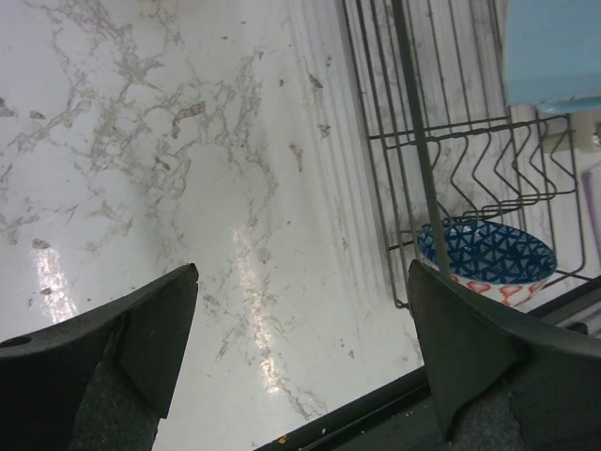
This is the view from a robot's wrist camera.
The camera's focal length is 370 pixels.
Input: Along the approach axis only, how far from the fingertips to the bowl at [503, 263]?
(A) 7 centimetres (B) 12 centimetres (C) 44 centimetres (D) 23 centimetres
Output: B
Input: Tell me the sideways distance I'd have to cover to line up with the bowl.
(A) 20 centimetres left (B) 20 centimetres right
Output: B
